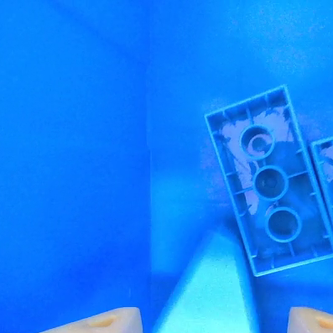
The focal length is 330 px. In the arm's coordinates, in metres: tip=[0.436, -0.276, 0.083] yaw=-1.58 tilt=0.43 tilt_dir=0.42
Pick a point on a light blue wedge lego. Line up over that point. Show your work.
Light blue wedge lego: at (209, 314)
Going straight down, the gripper lands at: (227, 295)
Gap right in the picture ≈ -0.007 m
Gap up in the picture ≈ -0.007 m
Picture right, in the arm's axes = (cos(yaw), sin(yaw)) = (cos(-1.58), sin(-1.58)) = (-0.009, -1.000)
Picture up, in the arm's axes = (-sin(yaw), cos(yaw)) = (1.000, -0.009)
Move = gap right × picture right + gap up × picture up = -0.007 × (-0.009, -1.000) + (-0.007) × (1.000, -0.009) = (-0.007, 0.007) m
Goal = tip + move = (0.436, -0.276) + (-0.007, 0.007) = (0.429, -0.269) m
Distance to move = √((-0.007)² + 0.007²) = 0.010 m
Lined up before moving (within 0.02 m)? 0.010 < 0.02, so yes
